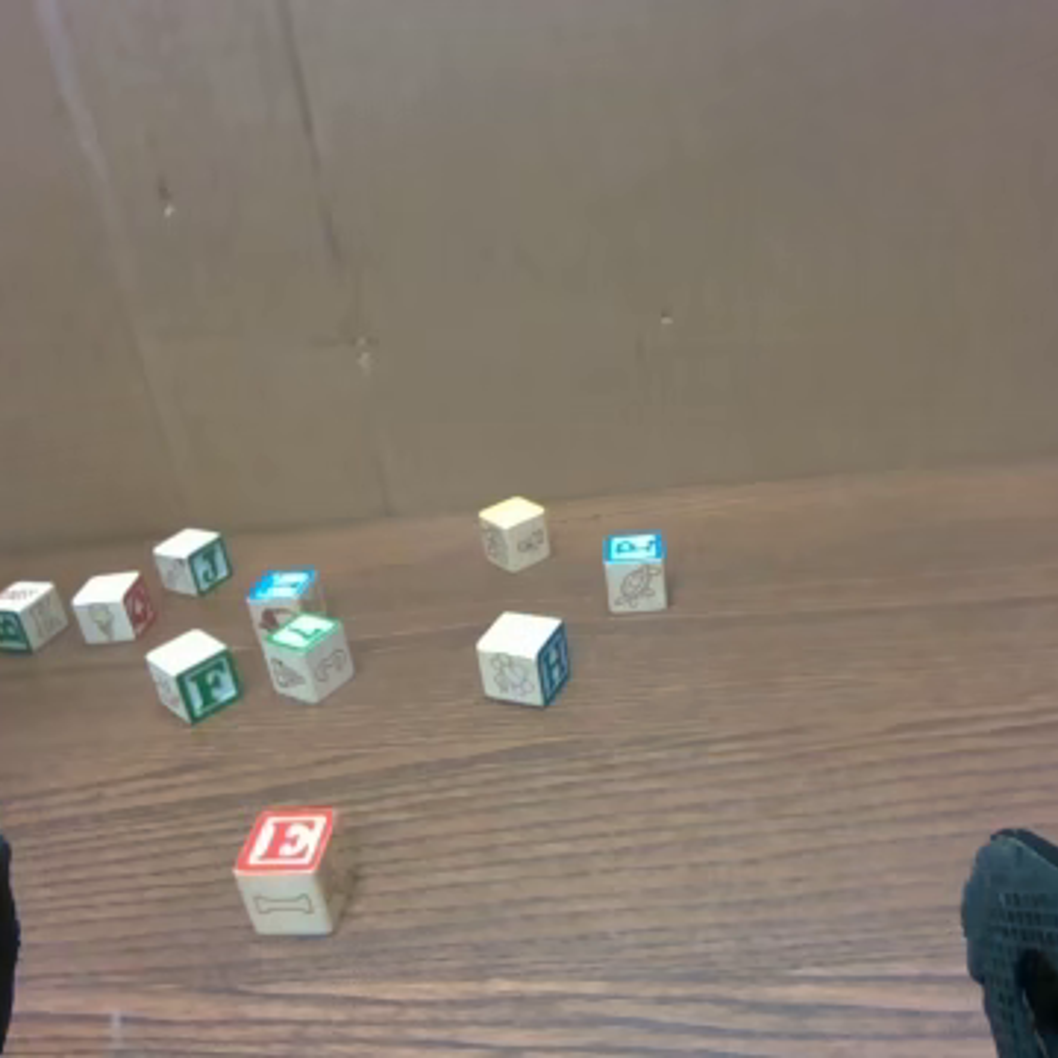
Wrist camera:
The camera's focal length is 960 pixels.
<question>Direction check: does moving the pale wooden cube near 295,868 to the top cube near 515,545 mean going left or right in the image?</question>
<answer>right</answer>
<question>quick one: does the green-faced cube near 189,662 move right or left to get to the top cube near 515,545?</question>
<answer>right</answer>
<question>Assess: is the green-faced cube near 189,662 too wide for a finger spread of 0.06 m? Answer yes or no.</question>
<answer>no</answer>
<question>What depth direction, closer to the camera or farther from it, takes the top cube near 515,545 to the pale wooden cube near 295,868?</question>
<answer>closer</answer>
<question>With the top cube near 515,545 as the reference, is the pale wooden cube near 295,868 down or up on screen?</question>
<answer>down</answer>
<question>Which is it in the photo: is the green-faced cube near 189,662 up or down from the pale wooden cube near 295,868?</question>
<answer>up</answer>
